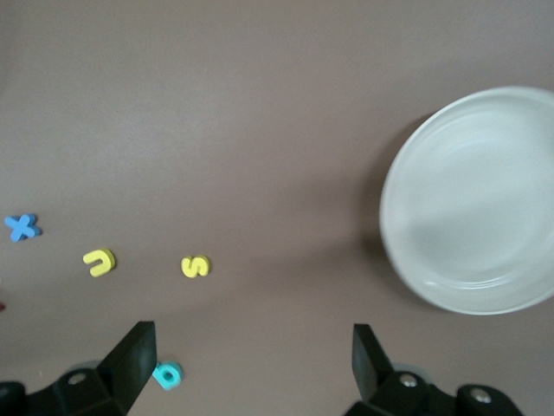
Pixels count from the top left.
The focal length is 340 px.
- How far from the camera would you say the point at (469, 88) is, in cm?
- 29.1 cm
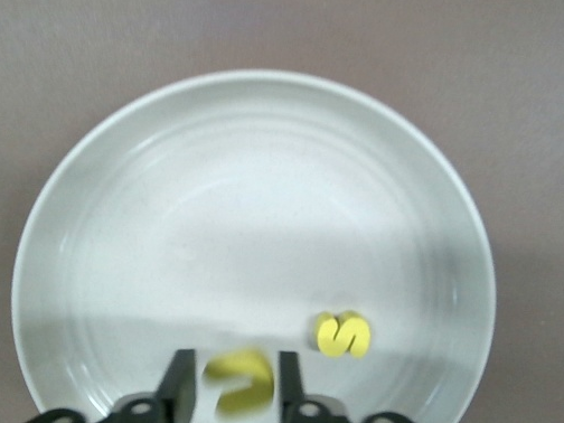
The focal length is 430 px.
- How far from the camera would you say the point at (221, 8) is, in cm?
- 18.1 cm
